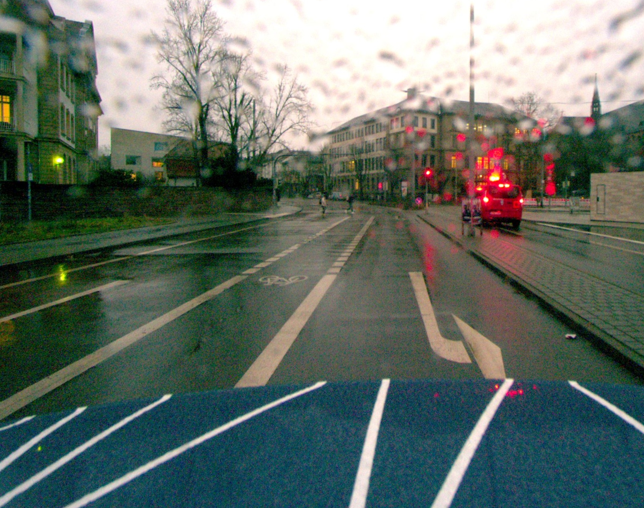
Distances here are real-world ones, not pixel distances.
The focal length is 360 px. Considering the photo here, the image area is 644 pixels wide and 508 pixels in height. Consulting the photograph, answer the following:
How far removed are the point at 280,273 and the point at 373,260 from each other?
2413 mm

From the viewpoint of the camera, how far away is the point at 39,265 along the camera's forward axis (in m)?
11.0

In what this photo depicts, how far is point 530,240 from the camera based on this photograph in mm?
11966

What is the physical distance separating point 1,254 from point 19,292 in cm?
550

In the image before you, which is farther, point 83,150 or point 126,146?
point 126,146

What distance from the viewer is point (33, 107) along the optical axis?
3402 cm

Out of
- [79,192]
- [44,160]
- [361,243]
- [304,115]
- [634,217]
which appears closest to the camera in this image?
[361,243]

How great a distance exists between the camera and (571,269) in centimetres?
714

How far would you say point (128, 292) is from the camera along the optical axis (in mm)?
7714

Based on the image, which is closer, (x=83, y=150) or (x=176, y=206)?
(x=176, y=206)

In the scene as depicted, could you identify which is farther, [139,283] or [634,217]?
[634,217]

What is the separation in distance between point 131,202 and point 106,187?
178 cm

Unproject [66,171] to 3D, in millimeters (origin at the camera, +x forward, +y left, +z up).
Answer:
(39246, 23762, 8287)

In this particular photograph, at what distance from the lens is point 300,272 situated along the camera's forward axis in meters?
8.49

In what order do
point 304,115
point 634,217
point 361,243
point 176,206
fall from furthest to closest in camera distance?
point 304,115
point 176,206
point 634,217
point 361,243

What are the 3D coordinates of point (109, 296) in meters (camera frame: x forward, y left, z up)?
(7.47, 3.62, -0.66)

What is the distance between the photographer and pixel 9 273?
33.7 feet

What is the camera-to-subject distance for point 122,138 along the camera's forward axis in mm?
81951

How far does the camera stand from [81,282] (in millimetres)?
8862

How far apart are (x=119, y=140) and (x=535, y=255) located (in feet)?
295

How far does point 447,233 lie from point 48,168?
117 feet

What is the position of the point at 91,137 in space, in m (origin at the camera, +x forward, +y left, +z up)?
(51.64, 28.96, 15.48)

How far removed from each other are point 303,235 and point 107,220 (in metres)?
12.5
